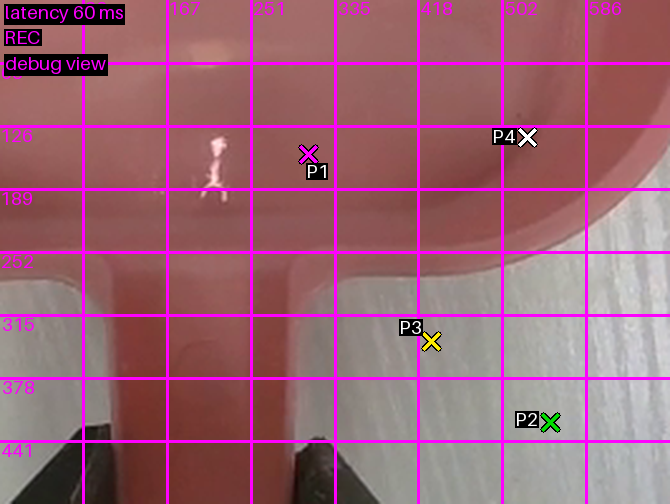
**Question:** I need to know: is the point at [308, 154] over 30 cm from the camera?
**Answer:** No

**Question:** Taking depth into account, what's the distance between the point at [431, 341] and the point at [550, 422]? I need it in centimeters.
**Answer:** 2.5 cm

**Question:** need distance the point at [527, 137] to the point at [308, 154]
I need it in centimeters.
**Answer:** 3.5 cm

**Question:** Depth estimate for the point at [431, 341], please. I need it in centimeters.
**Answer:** 17.0 cm

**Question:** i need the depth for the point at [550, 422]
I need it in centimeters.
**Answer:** 17.2 cm

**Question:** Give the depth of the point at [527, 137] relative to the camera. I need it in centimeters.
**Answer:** 16.3 cm

